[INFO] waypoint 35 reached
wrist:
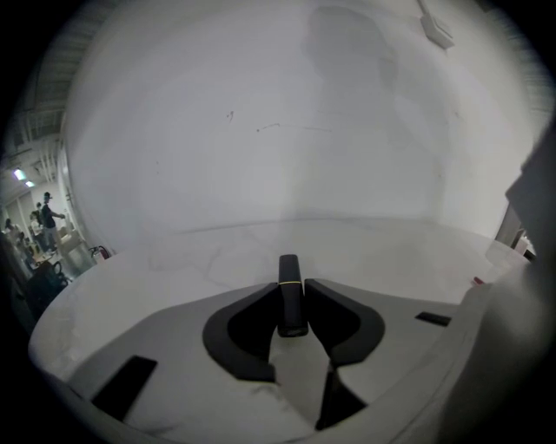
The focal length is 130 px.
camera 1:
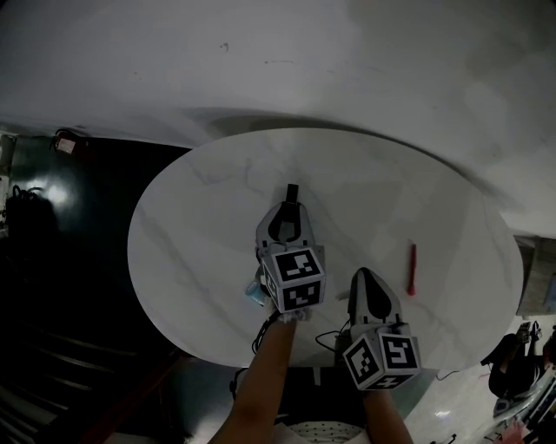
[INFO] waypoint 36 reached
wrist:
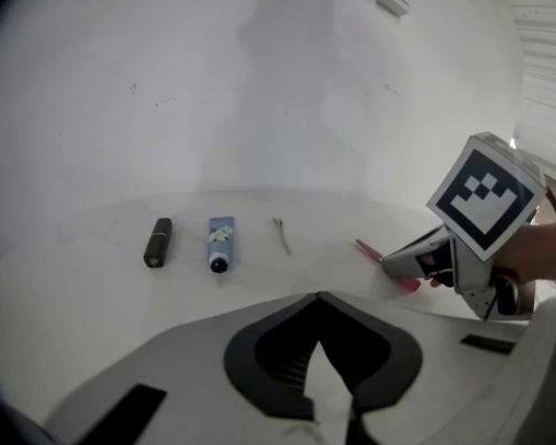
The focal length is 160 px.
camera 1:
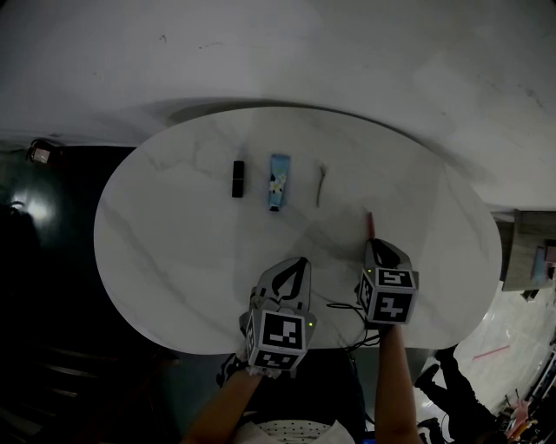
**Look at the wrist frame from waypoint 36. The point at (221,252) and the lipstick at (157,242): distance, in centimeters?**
In the real scene, the point at (221,252) and the lipstick at (157,242) are separated by 8.4 centimetres, point to point.

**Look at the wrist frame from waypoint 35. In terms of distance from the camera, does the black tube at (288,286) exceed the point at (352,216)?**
no

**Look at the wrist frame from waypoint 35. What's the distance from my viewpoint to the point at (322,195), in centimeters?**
Relative to the camera, the point at (322,195) sits at a depth of 24.4 centimetres.

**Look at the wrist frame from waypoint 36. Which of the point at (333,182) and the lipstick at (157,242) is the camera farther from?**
Between the lipstick at (157,242) and the point at (333,182), the one that lies farther from the camera is the point at (333,182).

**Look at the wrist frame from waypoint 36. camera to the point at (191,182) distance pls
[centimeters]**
The camera sees the point at (191,182) at a depth of 32.8 centimetres.

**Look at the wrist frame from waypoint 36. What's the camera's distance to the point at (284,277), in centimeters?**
From the lens, the point at (284,277) is about 18.1 centimetres away.

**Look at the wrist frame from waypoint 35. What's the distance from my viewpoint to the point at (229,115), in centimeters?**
The estimated depth of the point at (229,115) from the camera is 19.2 centimetres.

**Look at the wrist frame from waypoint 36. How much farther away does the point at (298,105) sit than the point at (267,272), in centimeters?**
Along the optical axis, the point at (298,105) is offset behind the point at (267,272) by 10.7 centimetres.

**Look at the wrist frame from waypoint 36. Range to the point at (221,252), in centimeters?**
Judging by eye, the point at (221,252) is 18.4 centimetres from the camera.

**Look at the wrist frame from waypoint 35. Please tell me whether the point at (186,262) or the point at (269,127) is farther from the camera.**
Comparing how far the point at (186,262) and the point at (269,127) are from the camera, the farther is the point at (269,127).

